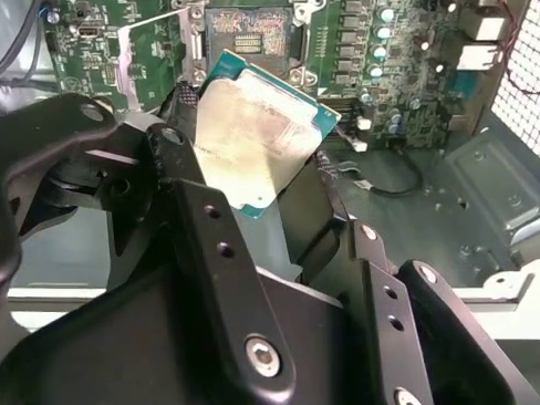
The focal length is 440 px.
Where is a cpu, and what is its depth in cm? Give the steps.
Position in the image: (253, 130)
Edges: (197, 107), (299, 168)
Size in pixels = sqrt((299 - 197)^2 + (168 - 107)^2) = 119 px
True size: about 4.1 cm
Depth = focal length * true size / size in pixels = 440 * 4.1 / 119 = 15.2 cm
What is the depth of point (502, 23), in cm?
26.9
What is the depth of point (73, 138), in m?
0.092
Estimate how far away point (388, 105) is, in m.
0.335
